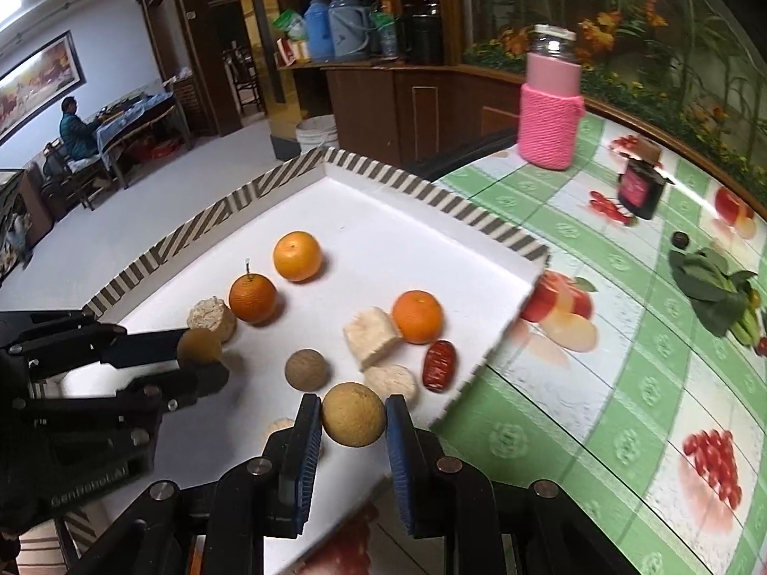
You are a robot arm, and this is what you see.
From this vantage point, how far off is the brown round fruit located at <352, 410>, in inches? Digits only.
4.3
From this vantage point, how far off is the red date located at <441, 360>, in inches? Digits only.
6.6
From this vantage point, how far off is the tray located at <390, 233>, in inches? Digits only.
9.8
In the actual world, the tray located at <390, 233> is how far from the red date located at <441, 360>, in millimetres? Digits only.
122
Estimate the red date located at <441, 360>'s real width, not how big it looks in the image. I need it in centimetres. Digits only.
1.7
